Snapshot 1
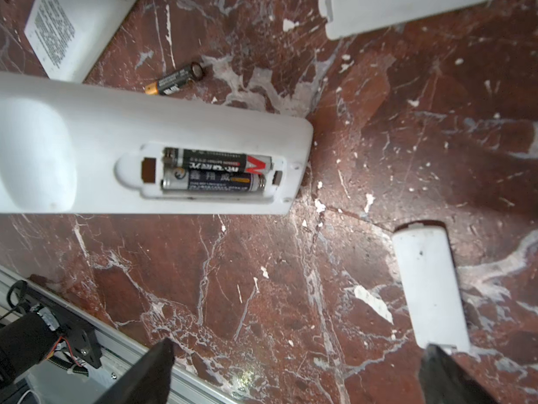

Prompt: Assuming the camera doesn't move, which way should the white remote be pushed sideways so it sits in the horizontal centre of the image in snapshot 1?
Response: Right

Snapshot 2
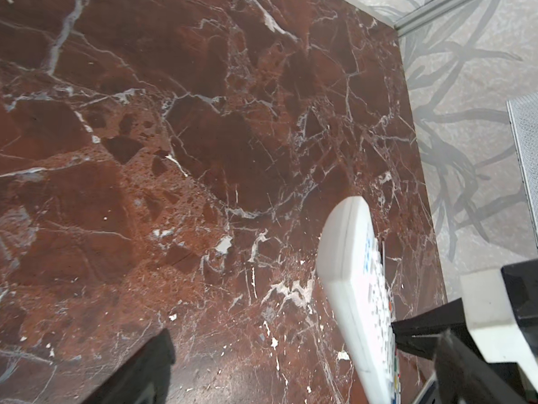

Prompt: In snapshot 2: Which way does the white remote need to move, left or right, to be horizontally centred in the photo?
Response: Left

